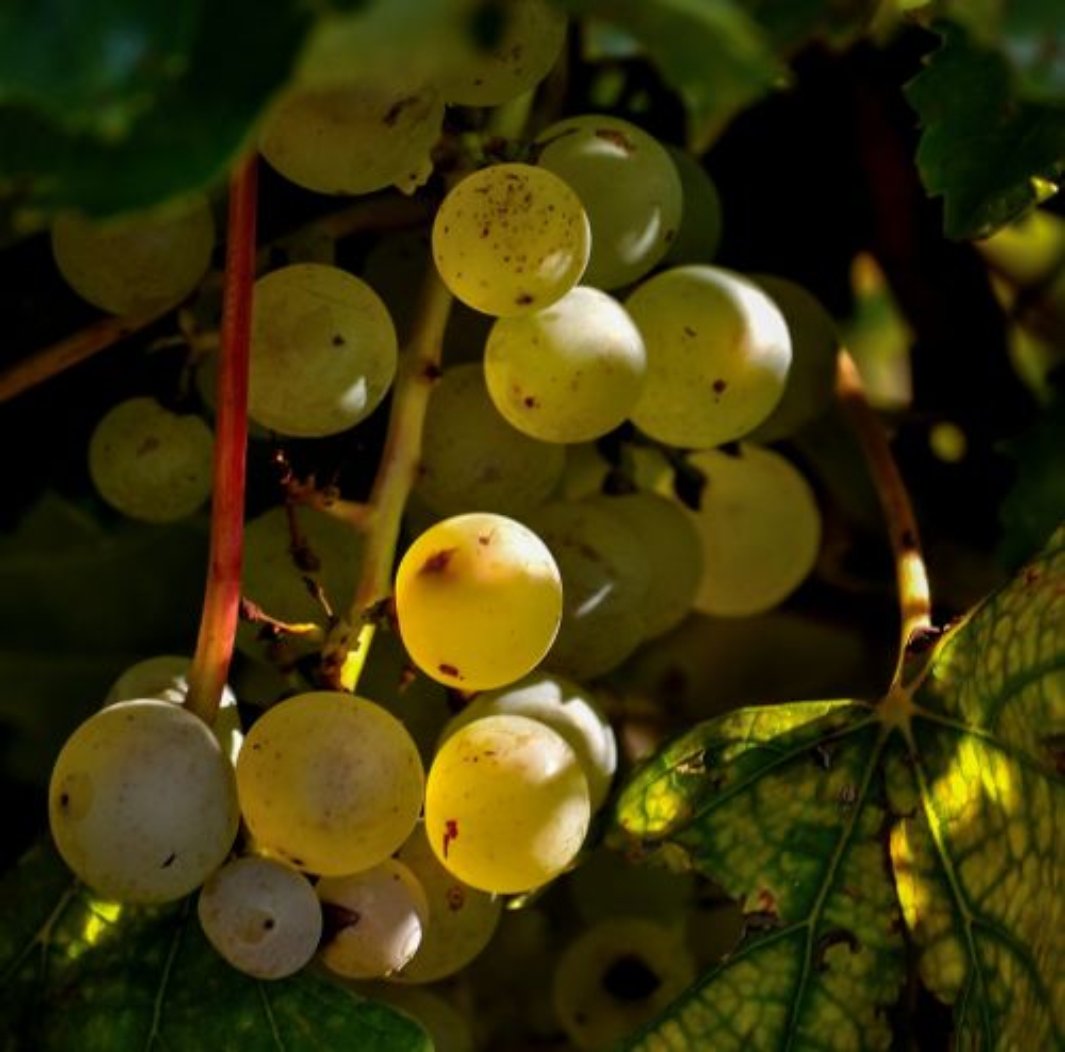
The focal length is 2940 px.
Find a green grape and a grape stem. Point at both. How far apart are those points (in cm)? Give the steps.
Green grape: pixel (143, 801), depth ≈ 24.0 cm
Grape stem: pixel (228, 454), depth ≈ 24.8 cm
Difference across the image ≈ 2.9 cm
Depth difference = 24.8 − 24.0 = 0.8 cm
Total distance = √(difference across the image² + depth difference²) = √(2.9² + 0.8²) = 3.0 cm
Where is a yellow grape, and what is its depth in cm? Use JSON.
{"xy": [478, 601], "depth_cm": 24.6}
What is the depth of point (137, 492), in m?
0.275
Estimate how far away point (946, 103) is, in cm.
25.9
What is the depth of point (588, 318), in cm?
26.1
